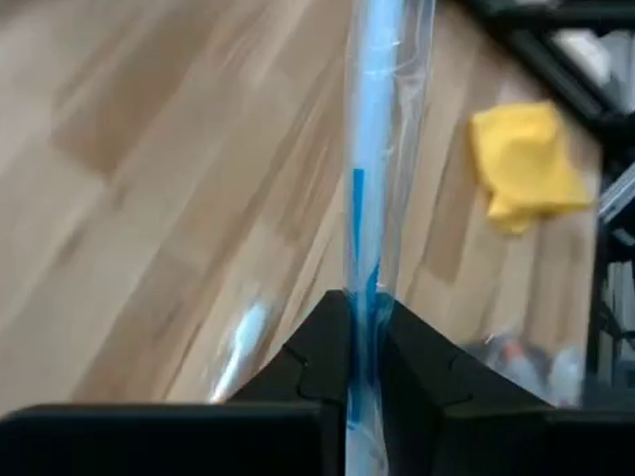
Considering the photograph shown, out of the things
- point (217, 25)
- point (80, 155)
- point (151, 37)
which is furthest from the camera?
point (217, 25)

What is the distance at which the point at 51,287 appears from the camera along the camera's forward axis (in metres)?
0.228

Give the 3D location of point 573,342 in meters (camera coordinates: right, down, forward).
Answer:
(0.256, 0.104, 0.439)

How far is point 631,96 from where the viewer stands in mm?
579

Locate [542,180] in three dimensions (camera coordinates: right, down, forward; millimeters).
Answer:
(220, -56, 433)

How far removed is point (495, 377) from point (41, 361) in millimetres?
227

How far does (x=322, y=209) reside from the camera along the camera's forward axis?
32.7 cm

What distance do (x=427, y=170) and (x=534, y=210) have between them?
129 millimetres

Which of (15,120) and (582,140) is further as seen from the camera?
(582,140)

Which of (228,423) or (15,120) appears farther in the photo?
(15,120)

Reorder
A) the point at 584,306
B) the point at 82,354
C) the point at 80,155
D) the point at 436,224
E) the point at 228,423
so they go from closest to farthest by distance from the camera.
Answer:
the point at 228,423 → the point at 82,354 → the point at 80,155 → the point at 436,224 → the point at 584,306

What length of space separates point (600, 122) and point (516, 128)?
0.655 ft

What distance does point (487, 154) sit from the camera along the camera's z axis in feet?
1.390

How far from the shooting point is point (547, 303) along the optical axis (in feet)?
1.421

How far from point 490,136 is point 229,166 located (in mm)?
266

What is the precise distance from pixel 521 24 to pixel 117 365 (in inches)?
19.88

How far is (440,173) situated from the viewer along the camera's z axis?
1.321 ft

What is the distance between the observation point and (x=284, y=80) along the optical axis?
34.1 cm

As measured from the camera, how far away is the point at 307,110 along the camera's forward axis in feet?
1.131

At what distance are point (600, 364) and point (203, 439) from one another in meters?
0.534

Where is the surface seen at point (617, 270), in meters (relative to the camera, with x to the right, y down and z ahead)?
(1.493, 0.164, 2.189)

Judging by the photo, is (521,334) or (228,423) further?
(521,334)

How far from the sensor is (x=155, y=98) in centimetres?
28.4
